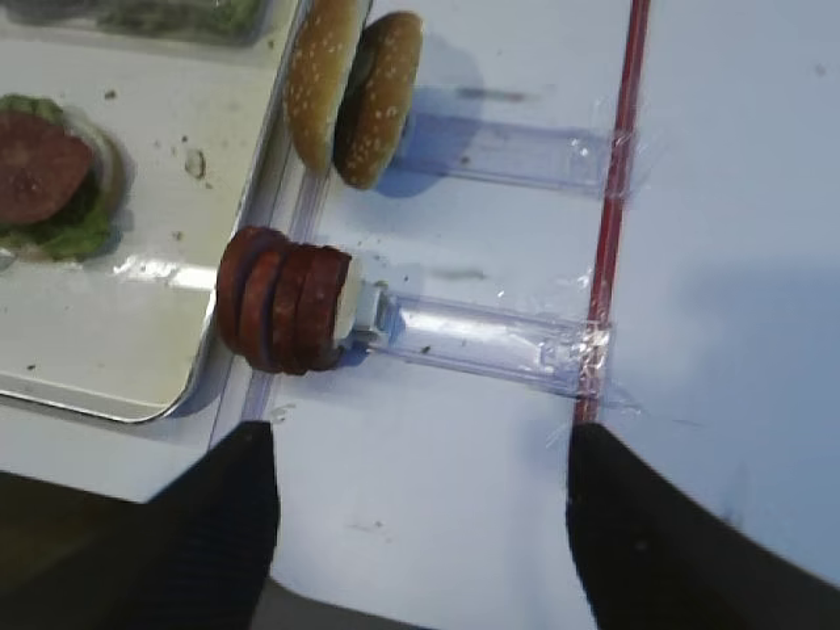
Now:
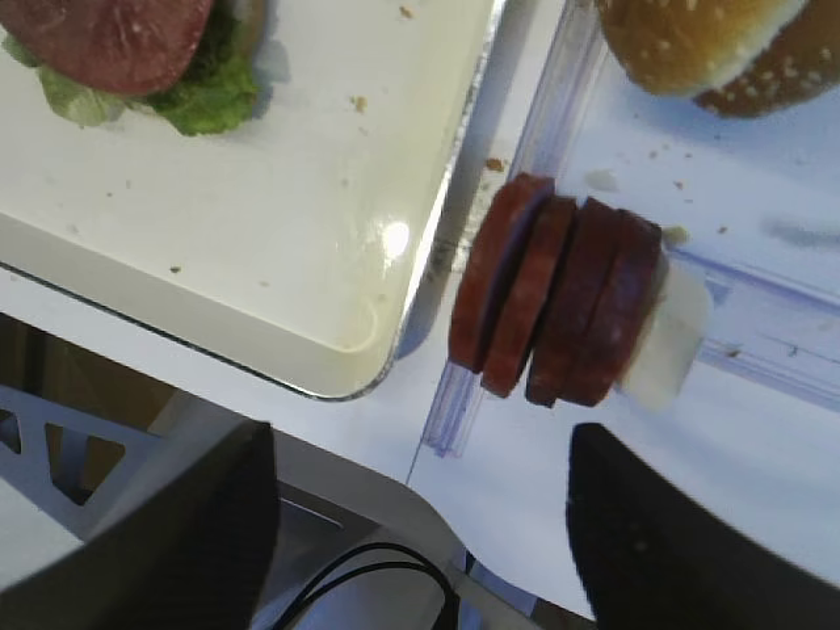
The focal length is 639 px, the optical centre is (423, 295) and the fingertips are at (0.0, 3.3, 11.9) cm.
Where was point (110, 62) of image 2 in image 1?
[15, 205]
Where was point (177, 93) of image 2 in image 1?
[52, 232]
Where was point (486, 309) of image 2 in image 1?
[236, 290]
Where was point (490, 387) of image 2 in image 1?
[246, 348]
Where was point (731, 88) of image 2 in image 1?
[352, 160]
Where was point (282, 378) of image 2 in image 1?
[101, 413]
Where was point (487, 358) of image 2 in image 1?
[240, 322]
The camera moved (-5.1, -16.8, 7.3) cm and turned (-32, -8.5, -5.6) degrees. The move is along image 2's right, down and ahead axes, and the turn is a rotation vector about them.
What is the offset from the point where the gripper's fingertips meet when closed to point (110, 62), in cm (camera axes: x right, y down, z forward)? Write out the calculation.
In image 1: (15, 205)
Lens distortion: small
Corrected for the turn = (15, 205) rotated by (32, 8.5, 5.6) degrees = (75, -259)
Disparity in y = -259 - 62 = -321 px
Pixels from centre = -259 - 295 = -554 px
Depth = (focal length * move down - pixels from centre * move ahead) / disparity = (639 * (-16.8) - (-554) * 7.3) / (-321) = (-10735.2 - (-4044.2)) / (-321) = -6691 / (-321) = 20.8 cm
Right of the camera = (x - centre x) * depth / focal length = (110 - 423) * 20.8 / 639 = -10.2 cm
Down from the camera = (y - centre y) * depth / focal length = (62 - 295) * 20.8 / 639 = -7.6 cm
Offset = (right, down, depth) - fingertips = (-10.2, -7.6, 20.8) - (0.0, 3.3, 11.9) = (-10.2, -10.9, 8.9) cm
If I closed now, would that point be between the fingertips? no
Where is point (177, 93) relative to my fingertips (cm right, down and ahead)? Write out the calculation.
In image 1: (52, 232)
Lens distortion: small
Corrected for the turn = (52, 232) rotated by (32, 8.5, 5.6) degrees = (123, -216)
Disparity in y = -216 - 93 = -309 px
Pixels from centre = -216 - 295 = -511 px
Depth = (focal length * move down - pixels from centre * move ahead) / disparity = (639 * (-16.8) - (-511) * 7.3) / (-309) = (-10735.2 - (-3730.3)) / (-309) = -7004.9 / (-309) = 22.7 cm
Right of the camera = (x - centre x) * depth / focal length = (177 - 423) * 22.7 / 639 = -8.7 cm
Down from the camera = (y - centre y) * depth / focal length = (93 - 295) * 22.7 / 639 = -7.2 cm
Offset = (right, down, depth) - fingertips = (-8.7, -7.2, 22.7) - (0.0, 3.3, 11.9) = (-8.7, -10.5, 10.8) cm
If I closed now, would that point be between the fingertips? no
